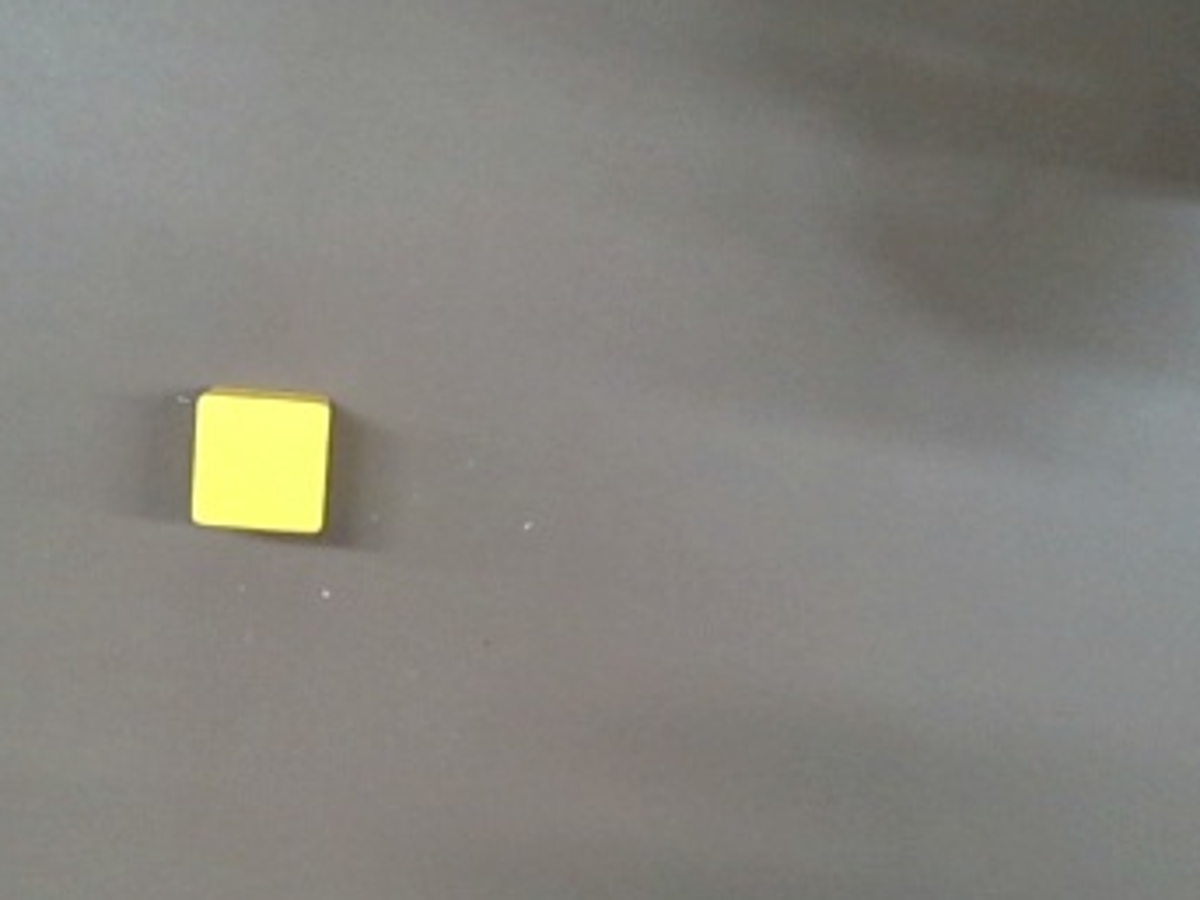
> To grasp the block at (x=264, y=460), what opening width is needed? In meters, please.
0.051 meters
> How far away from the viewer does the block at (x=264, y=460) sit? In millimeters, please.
509 millimeters
